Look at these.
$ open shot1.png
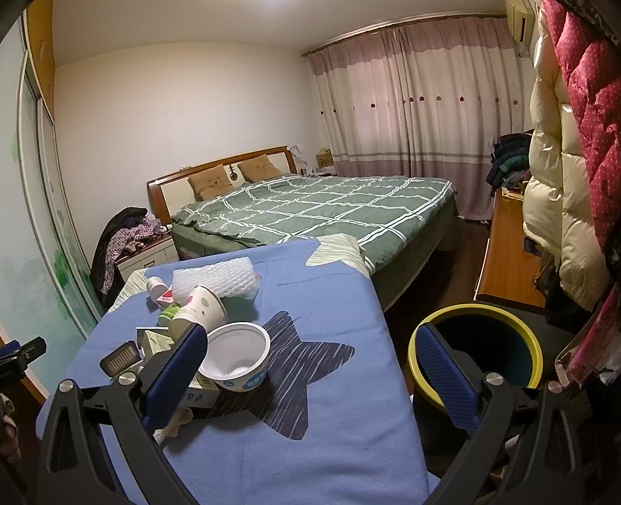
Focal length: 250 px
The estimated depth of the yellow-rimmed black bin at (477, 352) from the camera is 39 cm.
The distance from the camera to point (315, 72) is 315 cm.
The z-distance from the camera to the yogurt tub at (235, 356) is 30 cm.
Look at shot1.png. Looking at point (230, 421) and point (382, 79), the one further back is point (382, 79).
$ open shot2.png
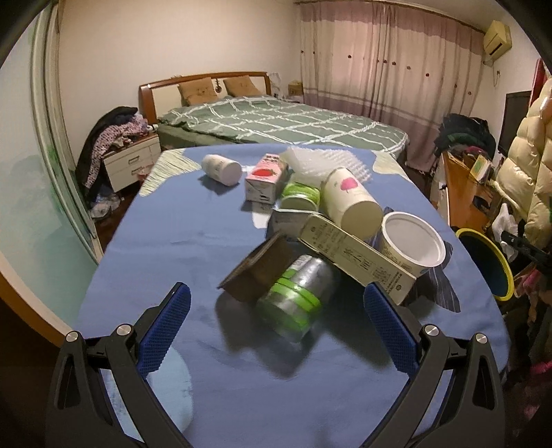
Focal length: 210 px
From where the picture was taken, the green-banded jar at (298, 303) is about 16 cm away.
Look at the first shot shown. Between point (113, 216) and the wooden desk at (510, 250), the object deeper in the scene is point (113, 216).
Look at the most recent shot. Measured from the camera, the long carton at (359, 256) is 18 cm away.
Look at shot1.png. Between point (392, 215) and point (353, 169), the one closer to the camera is point (392, 215).
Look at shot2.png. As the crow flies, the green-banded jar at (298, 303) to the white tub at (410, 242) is 19 cm.
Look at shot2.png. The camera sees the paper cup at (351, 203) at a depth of 22 cm.
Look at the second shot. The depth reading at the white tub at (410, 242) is 25 cm.
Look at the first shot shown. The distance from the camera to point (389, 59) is 239 cm.
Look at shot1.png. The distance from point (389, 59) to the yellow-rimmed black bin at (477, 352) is 338 cm.
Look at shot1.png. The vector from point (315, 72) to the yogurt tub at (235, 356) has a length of 406 cm.
